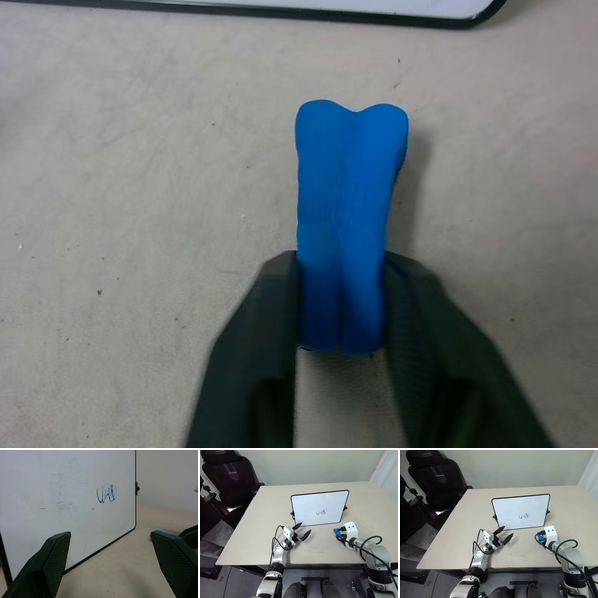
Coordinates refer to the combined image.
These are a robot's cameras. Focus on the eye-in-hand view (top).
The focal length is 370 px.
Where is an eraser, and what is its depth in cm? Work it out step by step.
Pixel: (348, 234)
Opposite edges: (337, 347), (352, 111)
Size in pixels = sqrt((352 - 337)^2 + (347 - 111)^2) = 236 px
Actual size: about 6.4 cm
Depth = focal length * actual size / size in pixels = 370 * 6.4 / 236 = 10.0 cm
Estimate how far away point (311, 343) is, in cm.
8.8
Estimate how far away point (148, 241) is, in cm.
12.0
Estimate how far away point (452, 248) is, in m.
0.11
